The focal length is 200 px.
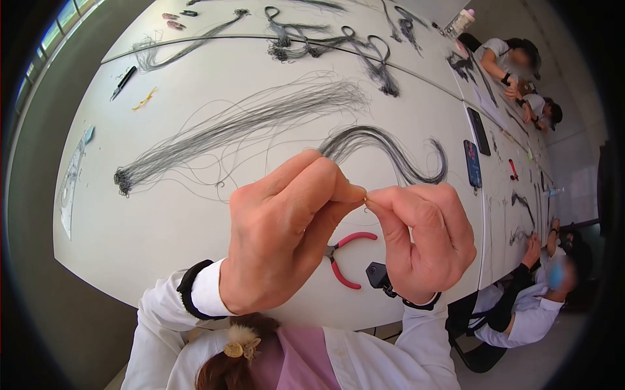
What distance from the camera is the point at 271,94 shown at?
13.08 inches

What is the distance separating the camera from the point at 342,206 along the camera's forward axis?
0.401 feet

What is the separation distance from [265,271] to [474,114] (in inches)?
29.89

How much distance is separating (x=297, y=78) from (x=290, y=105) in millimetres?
73

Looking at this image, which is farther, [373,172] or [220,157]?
[373,172]

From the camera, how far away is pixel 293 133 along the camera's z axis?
0.326 metres

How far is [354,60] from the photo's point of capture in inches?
15.49

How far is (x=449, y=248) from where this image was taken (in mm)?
86

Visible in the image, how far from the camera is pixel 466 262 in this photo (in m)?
0.086

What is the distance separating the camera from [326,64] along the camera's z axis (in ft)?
1.225

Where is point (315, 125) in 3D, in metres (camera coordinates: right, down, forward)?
(0.010, -0.116, 0.339)

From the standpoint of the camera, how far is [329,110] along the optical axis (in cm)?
34.8

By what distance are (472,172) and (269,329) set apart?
58.5 centimetres

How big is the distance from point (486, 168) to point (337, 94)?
0.529m

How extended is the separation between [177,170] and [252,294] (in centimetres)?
26.7

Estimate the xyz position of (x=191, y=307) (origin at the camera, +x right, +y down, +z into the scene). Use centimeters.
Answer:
(-10.2, 10.0, 13.0)

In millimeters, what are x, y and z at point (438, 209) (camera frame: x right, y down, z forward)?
(68, 9, 90)

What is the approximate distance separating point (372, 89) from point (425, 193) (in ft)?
1.212

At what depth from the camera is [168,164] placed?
27.2 centimetres
